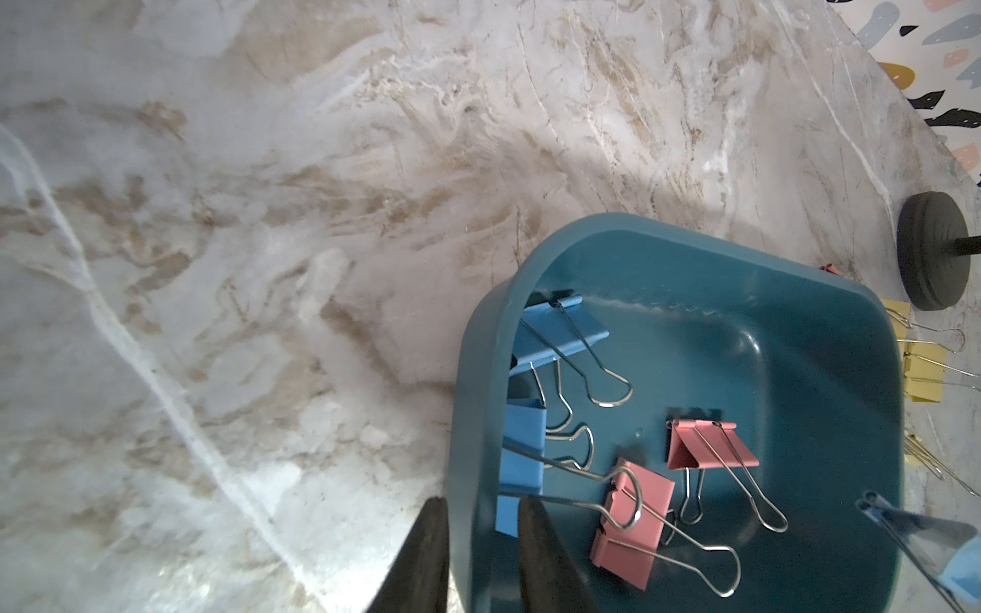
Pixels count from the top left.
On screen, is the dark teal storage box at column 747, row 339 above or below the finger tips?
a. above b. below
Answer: a
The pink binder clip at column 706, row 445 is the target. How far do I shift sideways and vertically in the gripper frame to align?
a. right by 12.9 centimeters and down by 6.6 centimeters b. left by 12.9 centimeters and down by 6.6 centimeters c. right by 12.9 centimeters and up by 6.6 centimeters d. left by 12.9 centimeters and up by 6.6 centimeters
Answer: a
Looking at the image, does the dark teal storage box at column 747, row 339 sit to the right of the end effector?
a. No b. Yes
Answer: b
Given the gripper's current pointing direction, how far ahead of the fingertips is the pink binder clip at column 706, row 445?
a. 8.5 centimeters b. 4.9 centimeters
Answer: a
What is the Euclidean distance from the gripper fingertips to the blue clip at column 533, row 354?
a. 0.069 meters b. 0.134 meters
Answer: a
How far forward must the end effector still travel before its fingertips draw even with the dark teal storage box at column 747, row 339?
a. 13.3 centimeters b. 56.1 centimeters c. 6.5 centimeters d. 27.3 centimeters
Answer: a
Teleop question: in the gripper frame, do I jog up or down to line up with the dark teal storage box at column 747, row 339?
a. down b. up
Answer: a
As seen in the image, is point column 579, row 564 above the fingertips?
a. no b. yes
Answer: a
